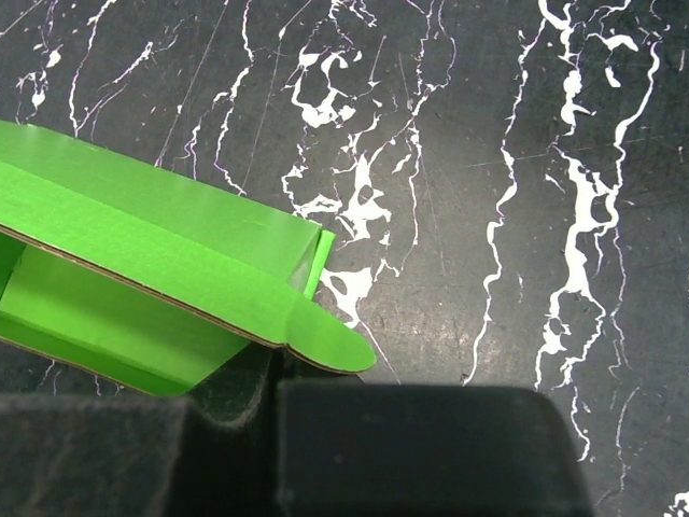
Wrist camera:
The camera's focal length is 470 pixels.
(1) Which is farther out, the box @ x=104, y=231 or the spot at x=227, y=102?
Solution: The spot at x=227, y=102 is the farther one.
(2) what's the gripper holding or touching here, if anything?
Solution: it looks like it's gripping the edge of a bright green cardboard box.
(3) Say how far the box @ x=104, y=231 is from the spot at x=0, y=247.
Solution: Around 4.4 inches, point to point.
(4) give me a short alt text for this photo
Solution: green cardboard box above a black marbled surface
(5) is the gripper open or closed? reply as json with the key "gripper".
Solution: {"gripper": "closed"}
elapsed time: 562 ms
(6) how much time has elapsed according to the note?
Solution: the elapsed time is 562 ms.
